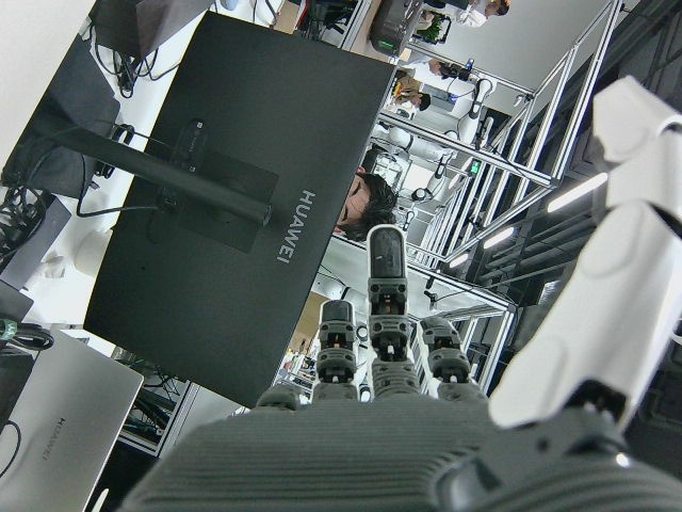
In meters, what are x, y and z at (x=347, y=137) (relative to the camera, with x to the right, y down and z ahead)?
(0.007, -0.173, 0.698)

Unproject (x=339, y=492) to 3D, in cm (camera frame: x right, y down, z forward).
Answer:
(-0.1, 4.6, 9.8)

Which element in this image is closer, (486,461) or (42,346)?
(486,461)

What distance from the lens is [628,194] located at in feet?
0.34

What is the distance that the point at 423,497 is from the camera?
95mm

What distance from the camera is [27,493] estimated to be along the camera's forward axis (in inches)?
31.31

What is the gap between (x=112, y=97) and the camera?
29.72 inches

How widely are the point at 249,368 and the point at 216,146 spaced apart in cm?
32.6

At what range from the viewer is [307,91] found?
71.4 cm

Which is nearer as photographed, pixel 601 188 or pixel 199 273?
pixel 601 188

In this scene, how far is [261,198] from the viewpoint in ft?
2.32

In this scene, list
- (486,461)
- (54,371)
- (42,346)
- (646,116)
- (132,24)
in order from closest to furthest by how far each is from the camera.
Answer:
(486,461)
(646,116)
(132,24)
(42,346)
(54,371)

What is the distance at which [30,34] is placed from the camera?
0.49m

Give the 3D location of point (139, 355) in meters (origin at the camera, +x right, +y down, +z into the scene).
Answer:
(-0.301, 0.142, 0.730)

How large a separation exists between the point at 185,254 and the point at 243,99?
0.24 meters

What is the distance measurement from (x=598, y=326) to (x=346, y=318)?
0.15m

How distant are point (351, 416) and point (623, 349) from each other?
2.39 inches

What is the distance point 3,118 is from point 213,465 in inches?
21.51

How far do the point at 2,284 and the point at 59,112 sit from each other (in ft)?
0.81

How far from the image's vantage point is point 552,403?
0.09 metres

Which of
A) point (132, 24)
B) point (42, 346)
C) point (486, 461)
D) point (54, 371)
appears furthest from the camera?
point (54, 371)

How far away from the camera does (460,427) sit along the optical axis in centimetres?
11.0

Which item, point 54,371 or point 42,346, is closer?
point 42,346
